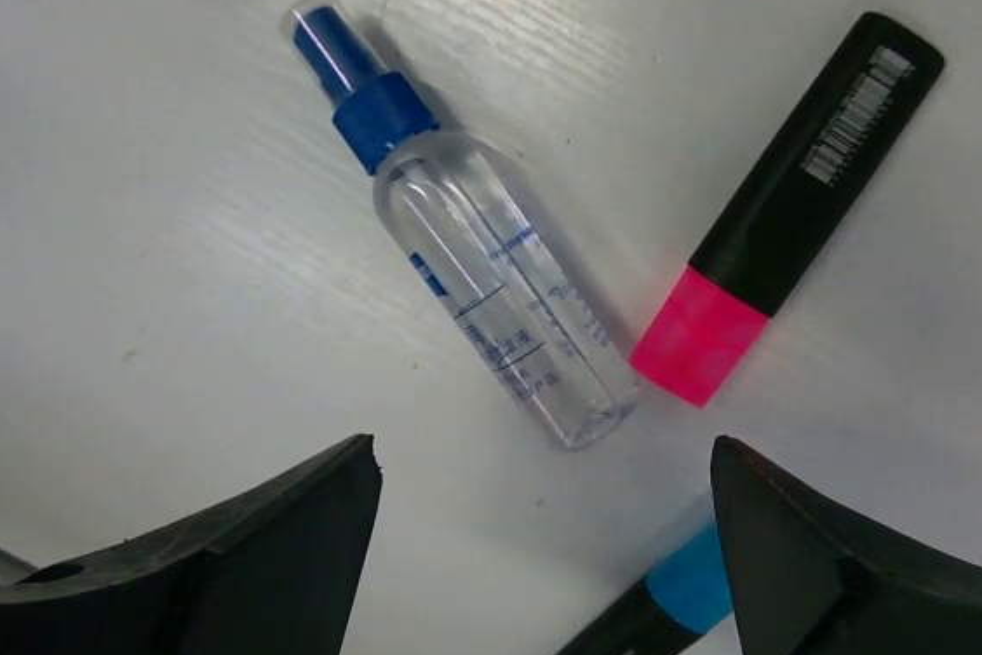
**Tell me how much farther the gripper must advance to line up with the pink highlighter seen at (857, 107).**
69 millimeters.

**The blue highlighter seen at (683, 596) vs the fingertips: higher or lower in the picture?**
Lower.

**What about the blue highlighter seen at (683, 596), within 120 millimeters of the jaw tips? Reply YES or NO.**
YES.

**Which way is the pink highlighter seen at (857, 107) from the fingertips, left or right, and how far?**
Right: 73 millimeters.

